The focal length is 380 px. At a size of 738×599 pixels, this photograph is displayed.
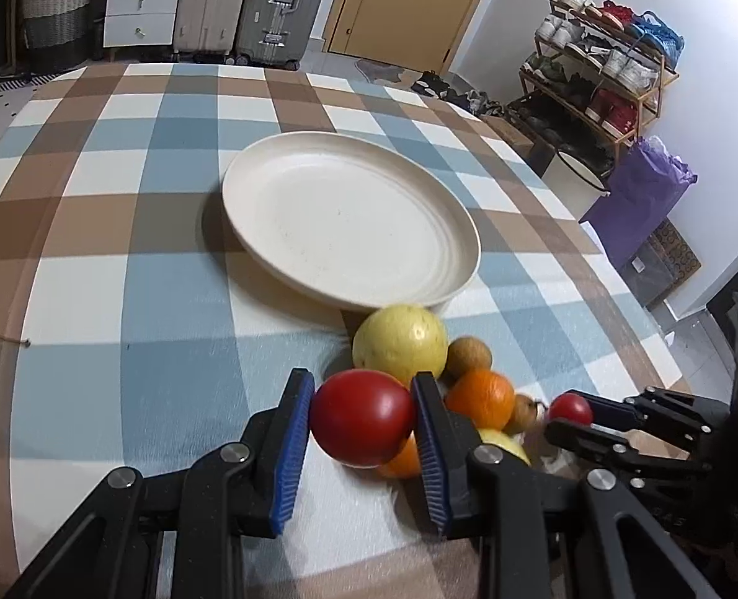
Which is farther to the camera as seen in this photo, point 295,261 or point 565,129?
point 565,129

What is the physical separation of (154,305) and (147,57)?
180.4cm

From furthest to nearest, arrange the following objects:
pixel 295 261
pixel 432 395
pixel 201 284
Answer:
pixel 295 261, pixel 201 284, pixel 432 395

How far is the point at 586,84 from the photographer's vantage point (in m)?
1.295

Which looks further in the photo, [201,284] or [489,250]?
[489,250]

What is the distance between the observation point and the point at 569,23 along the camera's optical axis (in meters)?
1.174

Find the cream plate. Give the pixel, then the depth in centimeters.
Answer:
(350, 215), 29.2 centimeters

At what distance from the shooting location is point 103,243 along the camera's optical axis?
0.661 ft

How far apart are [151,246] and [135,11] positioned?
1.703 m

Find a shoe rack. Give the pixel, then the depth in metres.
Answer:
(601, 67), 1.104 metres

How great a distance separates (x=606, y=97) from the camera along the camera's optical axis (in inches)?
45.77

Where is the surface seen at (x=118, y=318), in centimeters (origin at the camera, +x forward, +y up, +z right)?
(17.8, -1.2, -13.8)

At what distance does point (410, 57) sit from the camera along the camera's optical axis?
2.174 meters

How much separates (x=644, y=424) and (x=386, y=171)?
0.985 feet

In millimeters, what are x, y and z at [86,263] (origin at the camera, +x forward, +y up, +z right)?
(188, 20, -174)

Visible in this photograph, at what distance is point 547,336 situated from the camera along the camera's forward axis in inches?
11.40

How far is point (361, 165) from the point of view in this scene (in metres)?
0.335

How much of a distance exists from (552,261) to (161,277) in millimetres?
360

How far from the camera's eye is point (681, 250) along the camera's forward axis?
1.142 meters

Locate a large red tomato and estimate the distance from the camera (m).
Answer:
(362, 418), 0.105 m
